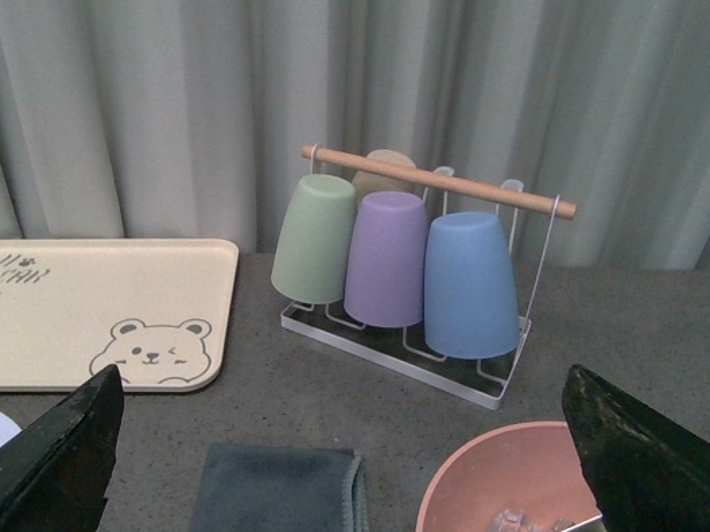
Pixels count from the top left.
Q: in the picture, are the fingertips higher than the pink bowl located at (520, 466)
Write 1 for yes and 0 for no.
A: 1.
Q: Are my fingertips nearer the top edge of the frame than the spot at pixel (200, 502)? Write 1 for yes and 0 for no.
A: 1.
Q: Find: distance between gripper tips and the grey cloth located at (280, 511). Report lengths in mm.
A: My estimate: 315mm.
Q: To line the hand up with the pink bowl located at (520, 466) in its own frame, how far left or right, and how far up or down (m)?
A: Aligning the claw with the pink bowl located at (520, 466) in the gripper frame takes 0.136m to the right and 0.210m down.
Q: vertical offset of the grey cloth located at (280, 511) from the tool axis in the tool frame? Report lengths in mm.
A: The gripper's vertical error to the grey cloth located at (280, 511), expressed in its own frame, is 272mm down.
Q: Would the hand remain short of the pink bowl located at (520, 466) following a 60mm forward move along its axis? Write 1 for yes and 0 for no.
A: 1
